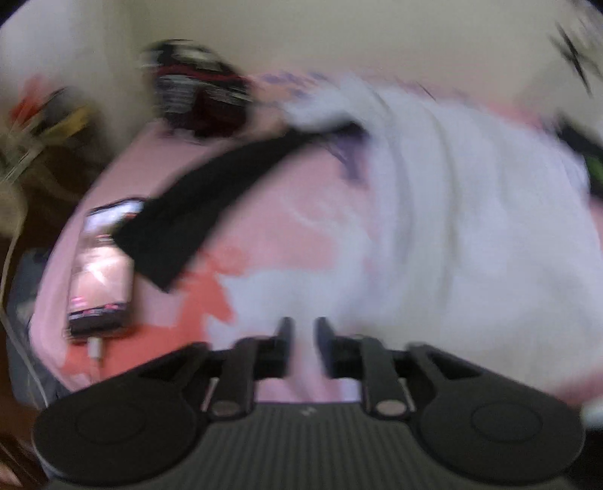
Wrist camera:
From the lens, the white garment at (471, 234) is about 268 mm away.
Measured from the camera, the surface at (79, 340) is 200 mm away.
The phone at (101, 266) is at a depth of 242 mm.
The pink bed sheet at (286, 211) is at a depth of 285 mm.
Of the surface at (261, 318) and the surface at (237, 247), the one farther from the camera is the surface at (237, 247).
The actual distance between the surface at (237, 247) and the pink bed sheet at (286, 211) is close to 63 mm.
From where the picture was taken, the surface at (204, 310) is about 225 mm away.
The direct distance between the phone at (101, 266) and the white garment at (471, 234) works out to 399 mm.
